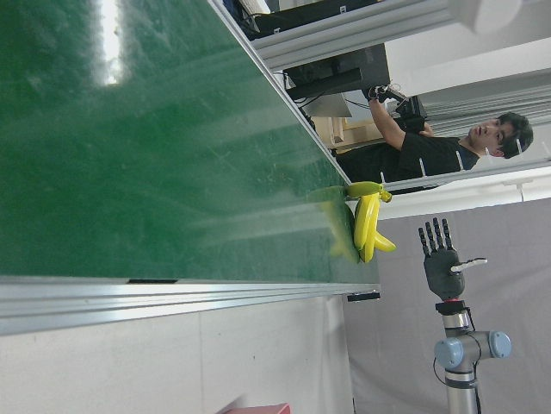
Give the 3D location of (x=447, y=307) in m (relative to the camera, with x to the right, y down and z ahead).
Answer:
(0.527, 0.311, 1.227)

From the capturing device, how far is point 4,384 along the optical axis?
0.339 meters

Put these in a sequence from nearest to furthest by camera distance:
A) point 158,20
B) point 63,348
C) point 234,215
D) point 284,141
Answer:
point 158,20, point 234,215, point 63,348, point 284,141

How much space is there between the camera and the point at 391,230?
5.477 ft

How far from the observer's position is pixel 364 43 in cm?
62.1

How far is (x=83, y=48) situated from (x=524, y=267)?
5.496ft

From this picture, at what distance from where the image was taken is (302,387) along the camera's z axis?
1.057 m

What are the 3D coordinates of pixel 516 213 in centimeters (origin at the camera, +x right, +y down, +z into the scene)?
(92.1, 2.6, 152.1)

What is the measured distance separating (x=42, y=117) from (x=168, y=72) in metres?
0.117

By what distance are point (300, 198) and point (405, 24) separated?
1.013 feet

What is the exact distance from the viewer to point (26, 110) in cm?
16.2

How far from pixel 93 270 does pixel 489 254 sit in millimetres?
1636

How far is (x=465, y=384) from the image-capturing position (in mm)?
1070

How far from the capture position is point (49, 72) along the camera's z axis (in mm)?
175

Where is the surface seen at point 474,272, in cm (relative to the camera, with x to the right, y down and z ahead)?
(77.1, 25.4, 154.7)

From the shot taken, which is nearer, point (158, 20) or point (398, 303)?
point (158, 20)

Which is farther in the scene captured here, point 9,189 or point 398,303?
point 398,303

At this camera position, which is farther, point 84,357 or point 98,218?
point 84,357

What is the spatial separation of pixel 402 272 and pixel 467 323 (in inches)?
17.14

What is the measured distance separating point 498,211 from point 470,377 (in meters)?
0.728

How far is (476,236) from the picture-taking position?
1.562 meters

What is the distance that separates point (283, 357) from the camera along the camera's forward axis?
96.5cm

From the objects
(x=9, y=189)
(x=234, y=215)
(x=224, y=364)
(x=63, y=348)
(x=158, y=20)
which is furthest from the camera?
(x=224, y=364)
